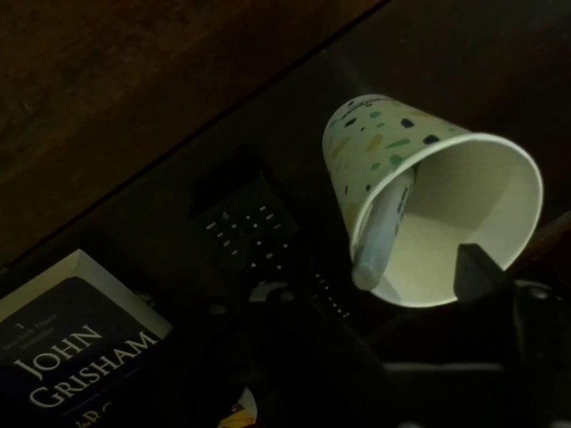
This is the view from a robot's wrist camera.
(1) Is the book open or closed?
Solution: Closed
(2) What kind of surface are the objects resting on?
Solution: They are on a dark, brownish surface.
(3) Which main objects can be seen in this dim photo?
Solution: Paper cup, marker, book, remote control
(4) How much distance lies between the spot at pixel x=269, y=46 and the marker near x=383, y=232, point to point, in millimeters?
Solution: 128mm.
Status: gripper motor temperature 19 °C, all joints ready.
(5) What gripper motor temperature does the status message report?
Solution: 19 °C
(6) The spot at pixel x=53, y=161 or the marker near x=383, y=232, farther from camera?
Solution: The spot at pixel x=53, y=161.
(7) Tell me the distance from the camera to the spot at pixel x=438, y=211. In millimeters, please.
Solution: 242mm.
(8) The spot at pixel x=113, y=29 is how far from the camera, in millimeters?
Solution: 229mm.
